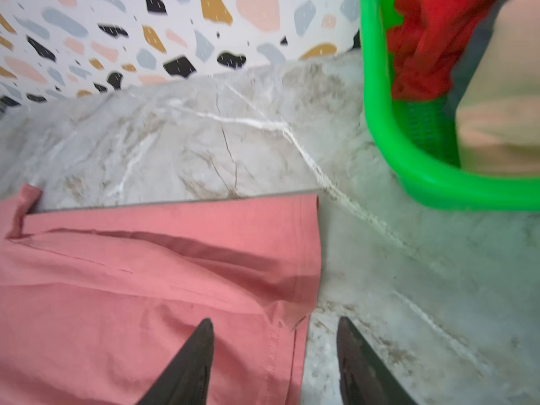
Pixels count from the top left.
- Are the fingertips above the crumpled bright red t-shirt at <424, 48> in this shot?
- No.
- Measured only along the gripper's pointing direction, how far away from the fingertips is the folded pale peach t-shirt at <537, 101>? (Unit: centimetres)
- 8.5 centimetres in the pointing direction.
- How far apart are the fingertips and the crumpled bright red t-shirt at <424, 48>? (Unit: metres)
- I'd put it at 0.217 metres.
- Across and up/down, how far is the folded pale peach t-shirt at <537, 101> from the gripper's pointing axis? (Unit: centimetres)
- Move the gripper 16.0 centimetres right and 7.4 centimetres up.
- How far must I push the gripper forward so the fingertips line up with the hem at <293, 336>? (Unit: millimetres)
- Something like 59 millimetres.
